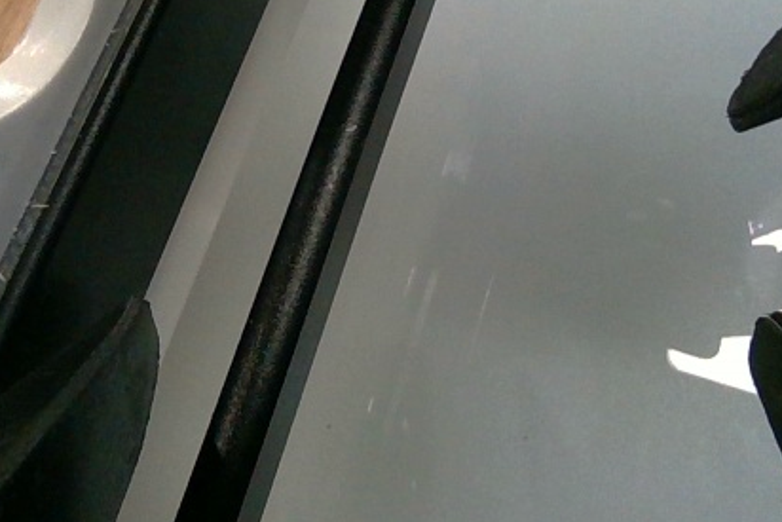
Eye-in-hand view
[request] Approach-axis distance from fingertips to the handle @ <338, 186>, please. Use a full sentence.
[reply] In the pointing direction, the distance still to close between the jaws and the handle @ <338, 186> is 0.6 centimetres.
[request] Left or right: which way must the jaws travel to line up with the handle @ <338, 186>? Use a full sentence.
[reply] To bring the tool in line with the handle @ <338, 186>, nudge it left.
